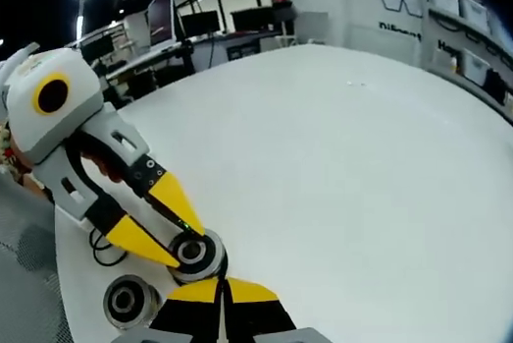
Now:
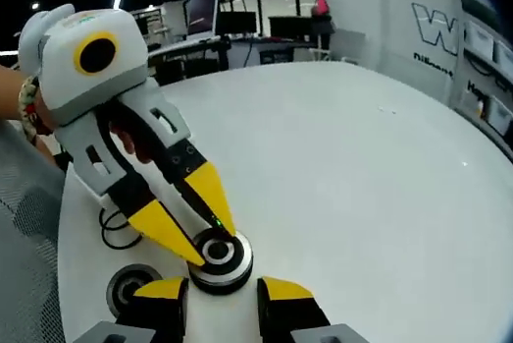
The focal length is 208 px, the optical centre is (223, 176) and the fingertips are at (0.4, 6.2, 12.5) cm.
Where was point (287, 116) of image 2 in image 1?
[252, 110]
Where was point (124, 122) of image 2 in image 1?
[92, 149]
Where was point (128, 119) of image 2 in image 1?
[94, 146]
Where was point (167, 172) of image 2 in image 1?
[135, 188]
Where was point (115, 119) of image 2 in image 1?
[83, 148]
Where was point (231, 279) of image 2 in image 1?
[207, 275]
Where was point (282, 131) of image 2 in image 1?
[247, 125]
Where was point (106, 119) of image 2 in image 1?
[76, 149]
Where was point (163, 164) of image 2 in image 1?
[130, 181]
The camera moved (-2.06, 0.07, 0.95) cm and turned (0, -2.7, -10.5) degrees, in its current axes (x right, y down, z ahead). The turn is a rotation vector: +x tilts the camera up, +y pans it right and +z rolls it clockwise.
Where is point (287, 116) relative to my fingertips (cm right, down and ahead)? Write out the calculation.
In image 1: (252, 110)
Lens distortion: too large to triangulate
Estimated depth ≈ 30.3 cm
Right of the camera ≈ 10.1 cm
Down from the camera ≈ -9.3 cm
From the fingertips = (right, down, depth) - fingertips = (10.1, -9.3, 30.3) - (0.4, 6.2, 12.5) = (9.7, -15.5, 17.8) cm
Would closing now pinch that exact spot? no
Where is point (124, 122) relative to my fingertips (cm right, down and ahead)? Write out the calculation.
In image 1: (92, 149)
Lens distortion: too large to triangulate
Estimated depth ≈ 13.8 cm
Right of the camera ≈ -7.4 cm
Down from the camera ≈ -4.0 cm
From the fingertips = (right, down, depth) - fingertips = (-7.4, -4.0, 13.8) - (0.4, 6.2, 12.5) = (-7.8, -10.2, 1.3) cm
Would closing now pinch that exact spot? no
